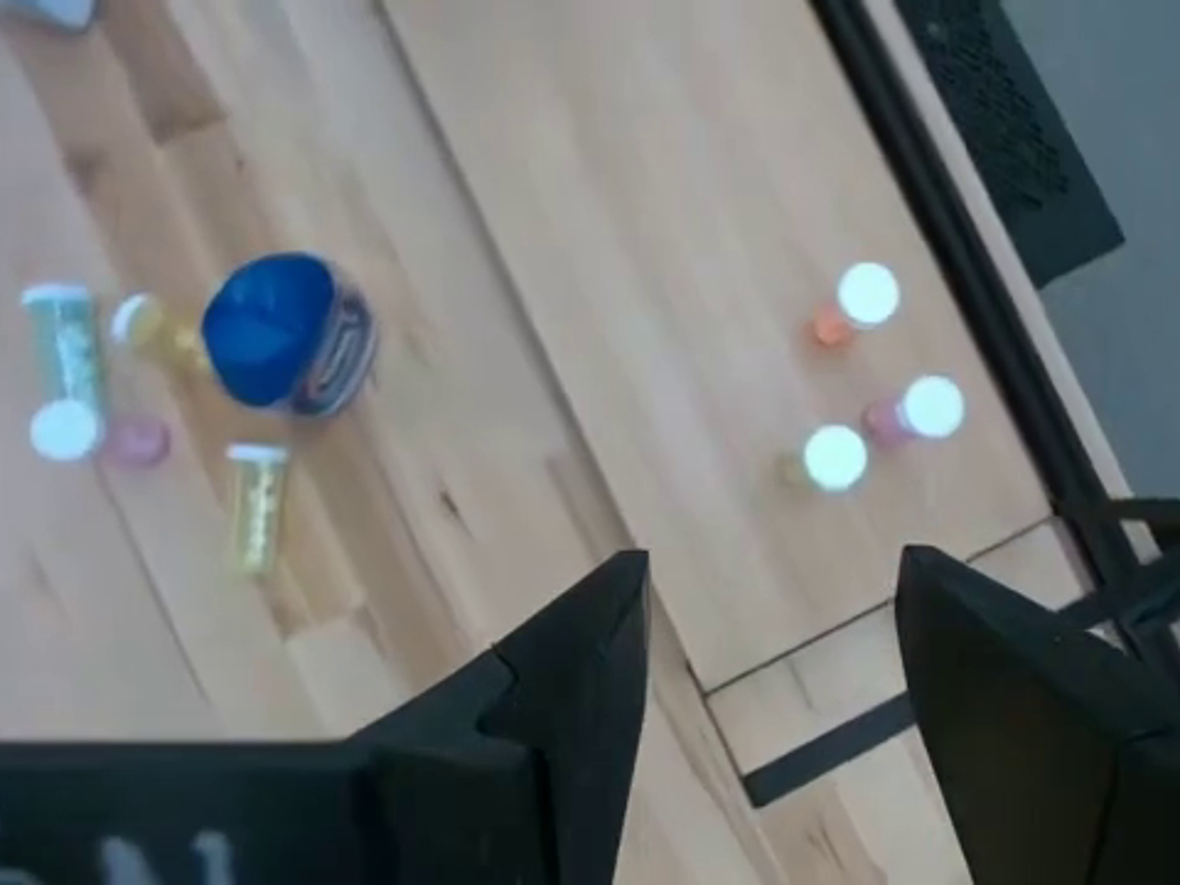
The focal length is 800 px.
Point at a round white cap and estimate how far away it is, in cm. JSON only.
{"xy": [65, 426], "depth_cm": 33.8}
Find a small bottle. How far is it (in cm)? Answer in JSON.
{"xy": [256, 458], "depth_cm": 38.3}
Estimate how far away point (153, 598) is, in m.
0.394
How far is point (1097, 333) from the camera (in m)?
1.372
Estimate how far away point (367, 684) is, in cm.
40.3
